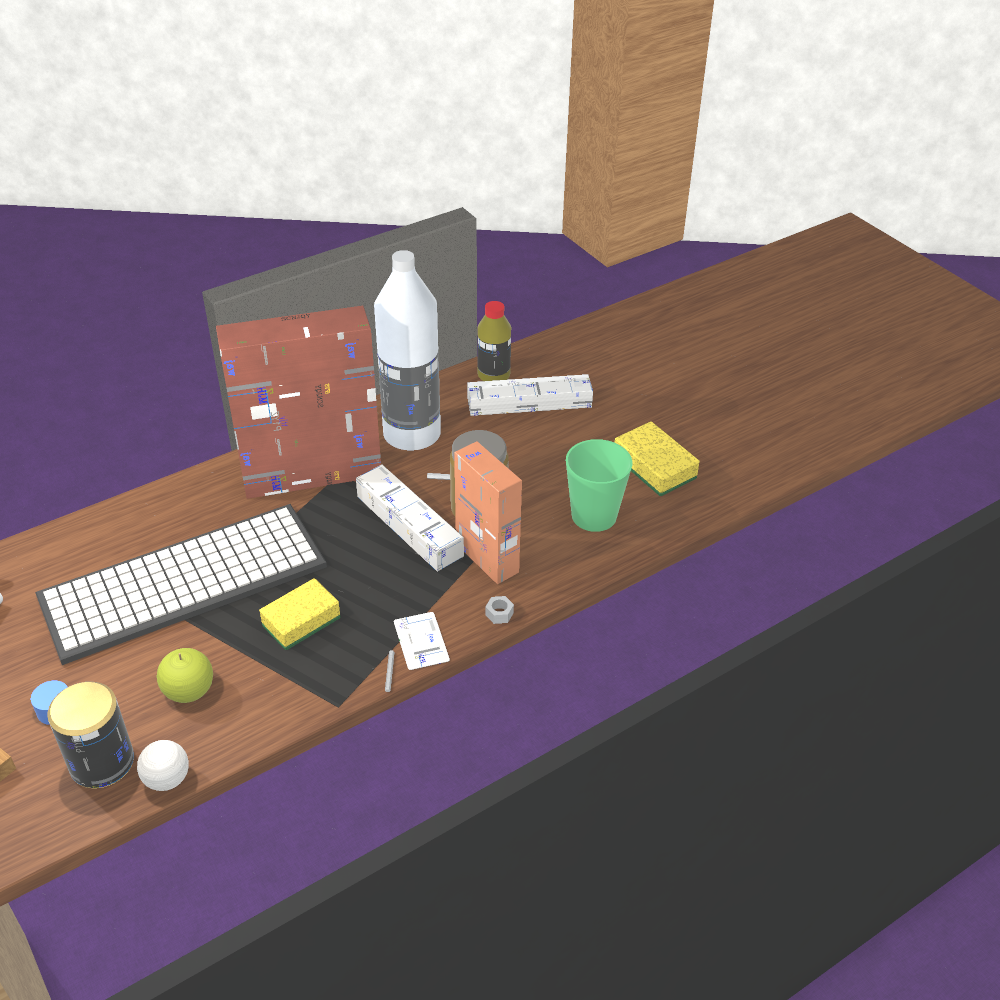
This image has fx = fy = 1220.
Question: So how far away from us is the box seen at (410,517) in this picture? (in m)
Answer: Approximately 1.67 meters

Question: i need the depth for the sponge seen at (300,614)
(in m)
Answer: Approximately 1.55 meters

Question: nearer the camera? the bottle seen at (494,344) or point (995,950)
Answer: The bottle seen at (494,344)

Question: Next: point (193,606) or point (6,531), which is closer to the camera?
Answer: Point (193,606)

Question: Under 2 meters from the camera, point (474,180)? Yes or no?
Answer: No

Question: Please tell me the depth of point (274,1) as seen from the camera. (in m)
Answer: Approximately 3.61 meters

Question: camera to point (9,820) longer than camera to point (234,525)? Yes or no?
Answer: No

